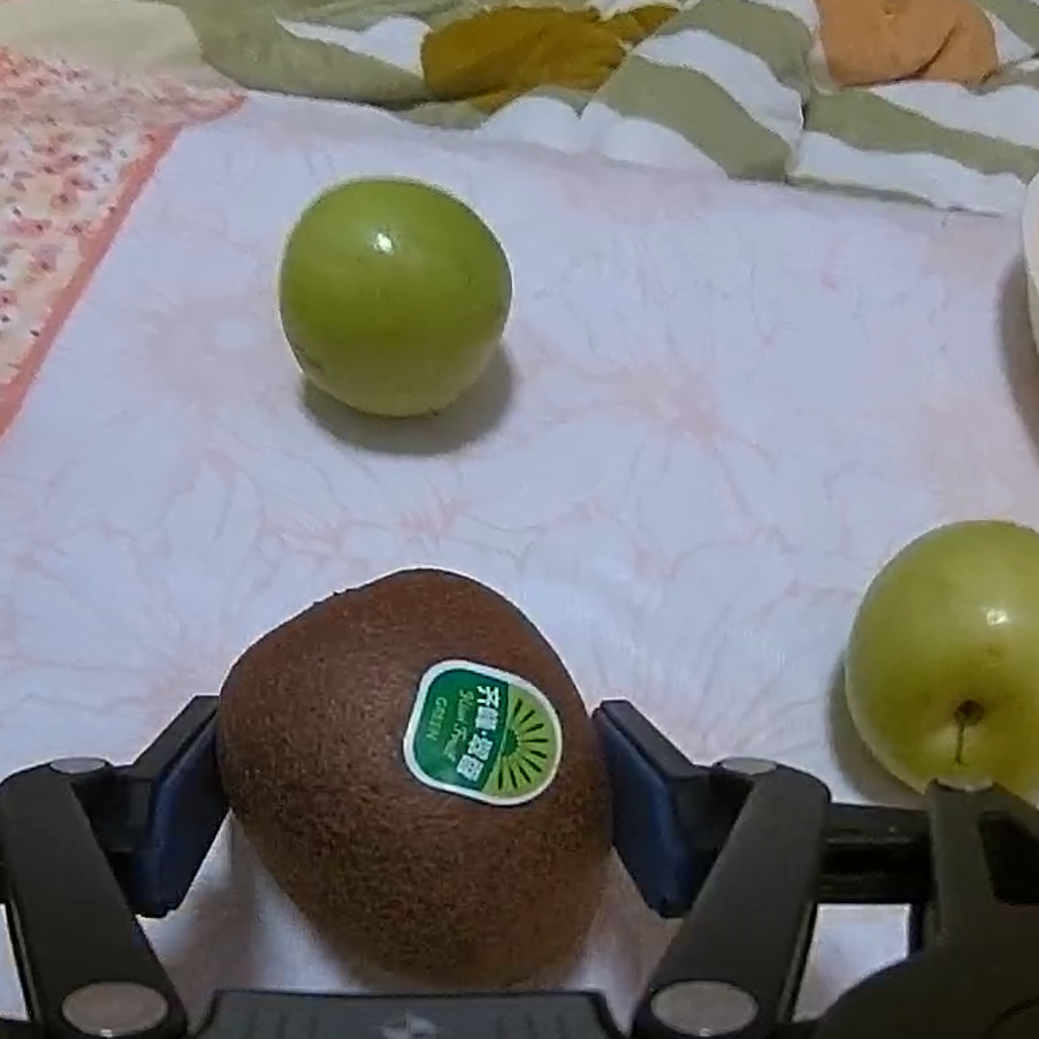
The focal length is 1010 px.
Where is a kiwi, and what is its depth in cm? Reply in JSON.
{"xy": [409, 756], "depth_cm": 11.3}
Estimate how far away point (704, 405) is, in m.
0.239
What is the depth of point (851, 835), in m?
0.086
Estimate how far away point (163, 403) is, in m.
0.237
